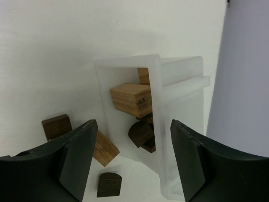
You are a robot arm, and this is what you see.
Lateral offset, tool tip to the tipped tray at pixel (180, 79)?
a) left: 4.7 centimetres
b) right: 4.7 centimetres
b)
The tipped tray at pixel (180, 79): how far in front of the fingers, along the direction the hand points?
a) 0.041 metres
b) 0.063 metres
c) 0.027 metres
a)
